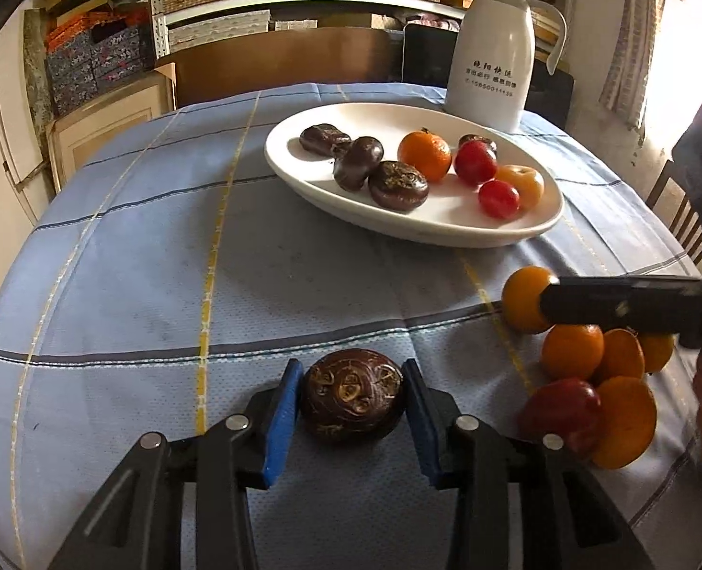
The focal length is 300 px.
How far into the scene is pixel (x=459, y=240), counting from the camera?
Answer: 15.0cm.
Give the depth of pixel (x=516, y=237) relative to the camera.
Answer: 14.7cm.
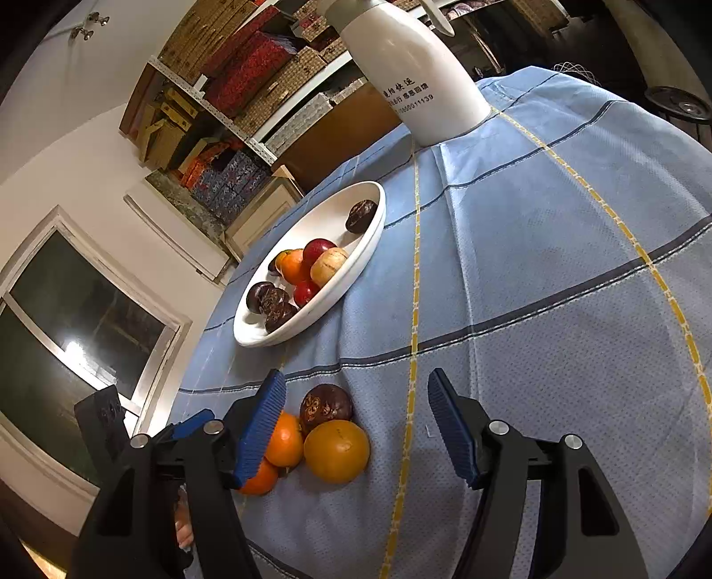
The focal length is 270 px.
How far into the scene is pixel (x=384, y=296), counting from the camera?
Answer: 22.7cm.
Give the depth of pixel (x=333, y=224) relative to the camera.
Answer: 39.3cm.
